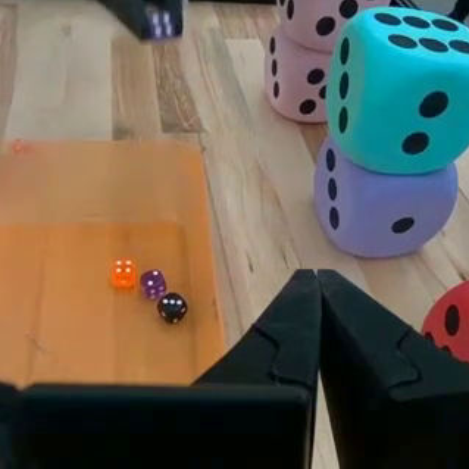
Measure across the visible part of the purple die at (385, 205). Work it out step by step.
Physical size: about 10.3 cm
Endpoints: (313, 190), (448, 219)
Apparent size = sqrt((448 - 313)^2 + (219 - 190)^2) = 138 px
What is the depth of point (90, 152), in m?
0.315
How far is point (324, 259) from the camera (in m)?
0.360
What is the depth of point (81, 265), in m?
0.322
